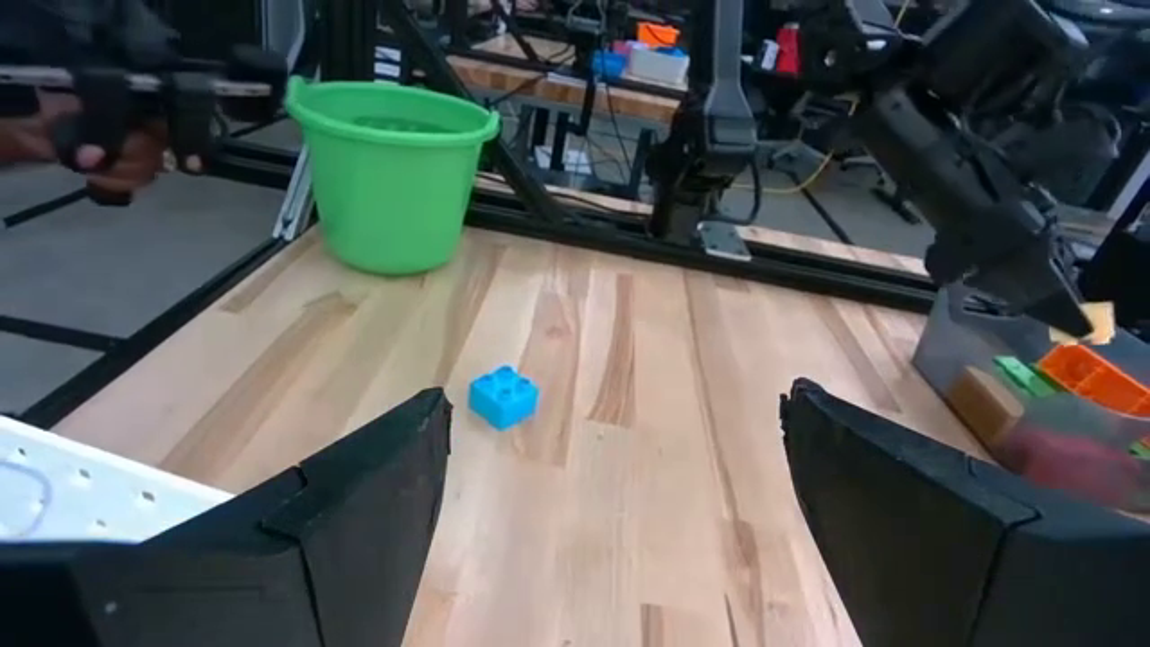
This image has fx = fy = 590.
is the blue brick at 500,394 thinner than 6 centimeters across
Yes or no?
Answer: yes
